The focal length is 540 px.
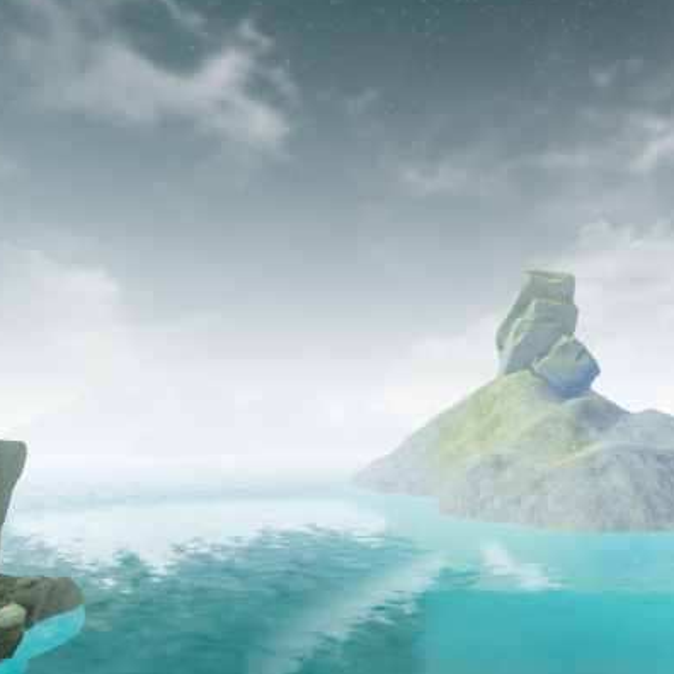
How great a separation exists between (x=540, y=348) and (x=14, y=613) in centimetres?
5747

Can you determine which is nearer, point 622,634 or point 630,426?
point 622,634

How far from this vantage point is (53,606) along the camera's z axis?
1816cm

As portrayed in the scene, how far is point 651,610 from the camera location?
77.8 feet

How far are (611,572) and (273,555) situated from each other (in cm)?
3360

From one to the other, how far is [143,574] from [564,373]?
46.1m

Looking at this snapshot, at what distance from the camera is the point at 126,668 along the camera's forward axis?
117ft

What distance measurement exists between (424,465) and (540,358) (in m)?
18.4

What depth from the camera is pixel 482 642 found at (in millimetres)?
23910

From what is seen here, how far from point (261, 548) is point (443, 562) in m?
26.0

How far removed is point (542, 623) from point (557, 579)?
2.58 meters

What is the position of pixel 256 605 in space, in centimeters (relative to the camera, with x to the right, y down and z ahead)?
(-451, 1571, 3371)

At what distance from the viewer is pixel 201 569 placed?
2145 inches

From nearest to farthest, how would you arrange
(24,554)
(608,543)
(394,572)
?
(608,543)
(394,572)
(24,554)

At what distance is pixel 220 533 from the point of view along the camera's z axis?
194ft

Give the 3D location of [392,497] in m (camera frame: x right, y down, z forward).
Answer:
(5.79, 15.72, 54.35)

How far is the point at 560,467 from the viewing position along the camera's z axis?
34731 millimetres

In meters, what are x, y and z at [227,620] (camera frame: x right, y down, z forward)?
(-5.85, 15.67, 32.01)

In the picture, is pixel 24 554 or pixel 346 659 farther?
pixel 24 554

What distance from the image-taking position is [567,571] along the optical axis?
87.2ft

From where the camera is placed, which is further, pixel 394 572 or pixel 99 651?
pixel 99 651

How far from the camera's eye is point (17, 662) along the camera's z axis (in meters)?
17.3

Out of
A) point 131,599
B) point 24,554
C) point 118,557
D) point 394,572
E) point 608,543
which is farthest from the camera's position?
point 24,554
